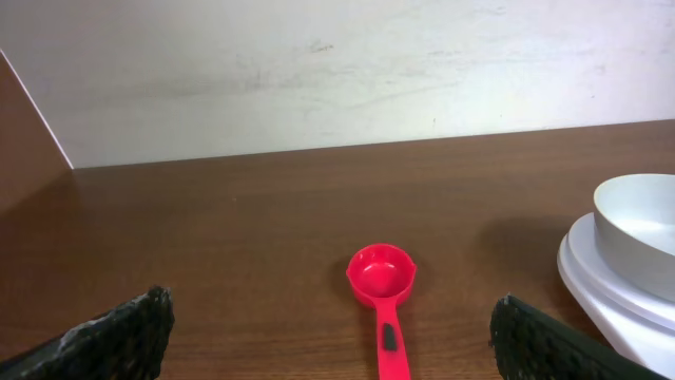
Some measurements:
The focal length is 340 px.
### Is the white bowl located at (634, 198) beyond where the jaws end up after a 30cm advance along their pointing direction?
no

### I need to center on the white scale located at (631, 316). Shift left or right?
right

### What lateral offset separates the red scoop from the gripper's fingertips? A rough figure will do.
right by 4cm

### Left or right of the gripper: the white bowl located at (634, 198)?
right

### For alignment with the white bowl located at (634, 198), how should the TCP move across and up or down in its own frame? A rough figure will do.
right by 26cm / down by 6cm

